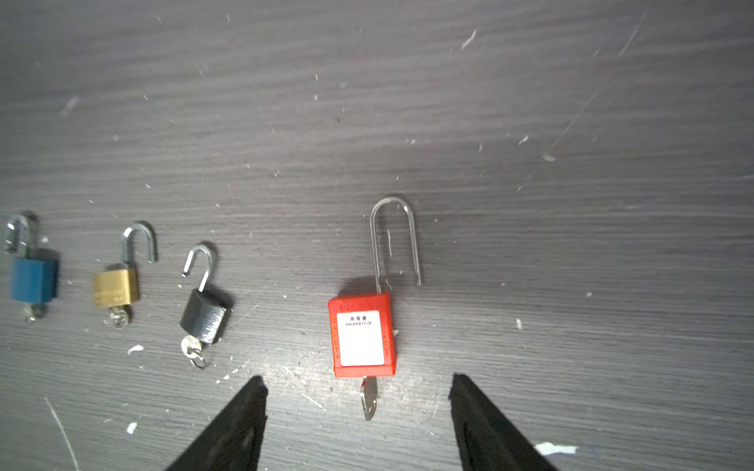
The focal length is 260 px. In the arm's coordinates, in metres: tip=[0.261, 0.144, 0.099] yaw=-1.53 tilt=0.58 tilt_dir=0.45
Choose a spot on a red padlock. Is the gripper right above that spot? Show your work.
Red padlock: pixel (359, 314)
Going straight down, the gripper lands at: (385, 333)
Offset right in the image ≈ -0.017 m
Offset up in the image ≈ 0.010 m
Image right, in the arm's axes = (cos(yaw), sin(yaw)) = (cos(-1.53), sin(-1.53)) = (0.041, -0.999)
Image up, in the arm's axes = (-sin(yaw), cos(yaw)) = (0.999, 0.041)
Move = offset right * image right + offset up * image up = -0.017 * (0.041, -0.999) + 0.010 * (0.999, 0.041) = (0.009, 0.017) m
Goal = tip + move = (0.261, 0.144) + (0.009, 0.017) = (0.270, 0.161) m
Distance to move = sqrt(0.009^2 + 0.017^2) = 0.019 m
Lined up (within 0.02 m)? 0.019 < 0.02, so yes
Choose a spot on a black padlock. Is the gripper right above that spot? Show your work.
Black padlock: pixel (205, 309)
Going straight down, the gripper lands at: (385, 333)
Offset right in the image ≈ -0.133 m
Offset up in the image ≈ 0.007 m
Image right, in the arm's axes = (cos(yaw), sin(yaw)) = (cos(-1.53), sin(-1.53)) = (0.041, -0.999)
Image up, in the arm's axes = (-sin(yaw), cos(yaw)) = (0.999, 0.041)
Move = offset right * image right + offset up * image up = -0.133 * (0.041, -0.999) + 0.007 * (0.999, 0.041) = (0.002, 0.133) m
Goal = tip + move = (0.261, 0.144) + (0.002, 0.133) = (0.263, 0.277) m
Distance to move = sqrt(0.002^2 + 0.133^2) = 0.133 m
Lined up (within 0.02 m)? 0.133 >= 0.02, so no
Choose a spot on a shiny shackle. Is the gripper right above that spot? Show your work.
Shiny shackle: pixel (386, 200)
Going straight down, the gripper lands at: (385, 333)
Offset right in the image ≈ -0.002 m
Offset up in the image ≈ 0.080 m
Image right, in the arm's axes = (cos(yaw), sin(yaw)) = (cos(-1.53), sin(-1.53)) = (0.041, -0.999)
Image up, in the arm's axes = (-sin(yaw), cos(yaw)) = (0.999, 0.041)
Move = offset right * image right + offset up * image up = -0.002 * (0.041, -0.999) + 0.080 * (0.999, 0.041) = (0.080, 0.005) m
Goal = tip + move = (0.261, 0.144) + (0.080, 0.005) = (0.341, 0.149) m
Distance to move = sqrt(0.080^2 + 0.005^2) = 0.080 m
Lined up (within 0.02 m)? 0.080 >= 0.02, so no
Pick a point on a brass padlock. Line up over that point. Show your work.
Brass padlock: pixel (114, 283)
Going straight down, the gripper lands at: (385, 333)
Offset right in the image ≈ -0.222 m
Offset up in the image ≈ 0.023 m
Image right, in the arm's axes = (cos(yaw), sin(yaw)) = (cos(-1.53), sin(-1.53)) = (0.041, -0.999)
Image up, in the arm's axes = (-sin(yaw), cos(yaw)) = (0.999, 0.041)
Move = offset right * image right + offset up * image up = -0.222 * (0.041, -0.999) + 0.023 * (0.999, 0.041) = (0.014, 0.223) m
Goal = tip + move = (0.261, 0.144) + (0.014, 0.223) = (0.275, 0.367) m
Distance to move = sqrt(0.014^2 + 0.223^2) = 0.223 m
Lined up to begin with (within 0.02 m)? 0.223 >= 0.02, so no
